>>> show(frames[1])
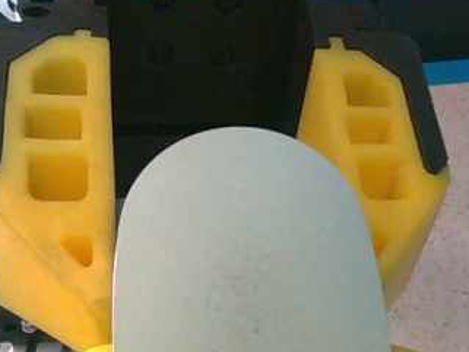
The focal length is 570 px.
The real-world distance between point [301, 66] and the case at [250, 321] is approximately 0.081m.
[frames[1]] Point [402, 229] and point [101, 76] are 0.068m apart.
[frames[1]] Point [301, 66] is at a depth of 0.143m.
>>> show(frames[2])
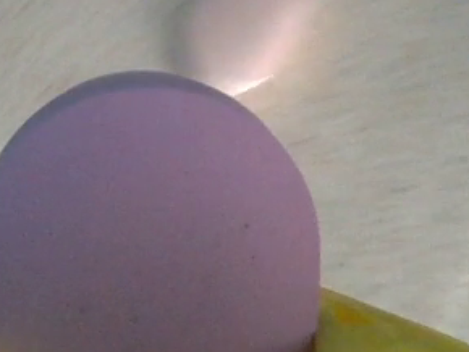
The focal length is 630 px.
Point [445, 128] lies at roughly 0.281m from the camera.
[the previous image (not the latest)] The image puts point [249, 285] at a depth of 0.082m.
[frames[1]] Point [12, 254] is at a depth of 0.102m.
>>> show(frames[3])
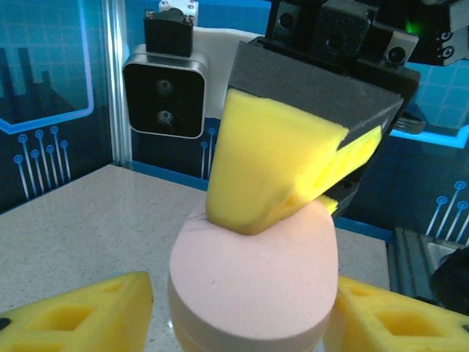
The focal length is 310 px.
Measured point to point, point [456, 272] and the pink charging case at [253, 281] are 0.371m apart.
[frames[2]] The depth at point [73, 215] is 0.070m.
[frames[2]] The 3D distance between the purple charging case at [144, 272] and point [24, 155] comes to 0.019m.
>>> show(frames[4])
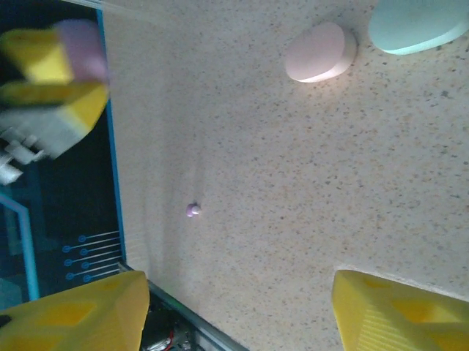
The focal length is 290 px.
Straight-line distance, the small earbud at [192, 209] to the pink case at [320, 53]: 0.289m.
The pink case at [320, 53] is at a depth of 0.228m.
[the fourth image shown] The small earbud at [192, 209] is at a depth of 0.438m.
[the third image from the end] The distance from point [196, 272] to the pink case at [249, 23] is 0.180m.
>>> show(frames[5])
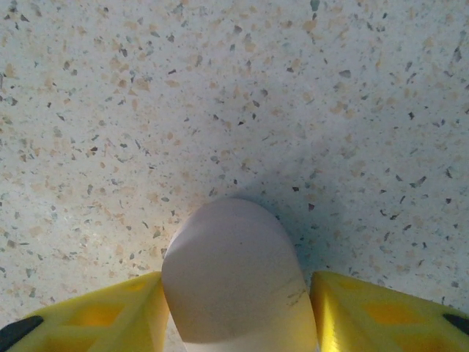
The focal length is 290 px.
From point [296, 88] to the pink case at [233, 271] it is 0.060m.
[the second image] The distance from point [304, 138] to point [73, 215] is 0.205m.
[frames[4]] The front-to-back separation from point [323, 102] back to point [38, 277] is 0.444m.
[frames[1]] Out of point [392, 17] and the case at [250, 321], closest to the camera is the case at [250, 321].
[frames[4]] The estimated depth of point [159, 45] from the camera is 0.491m.
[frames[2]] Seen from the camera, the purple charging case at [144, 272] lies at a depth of 0.072m.
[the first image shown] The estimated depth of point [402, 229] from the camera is 0.109m.
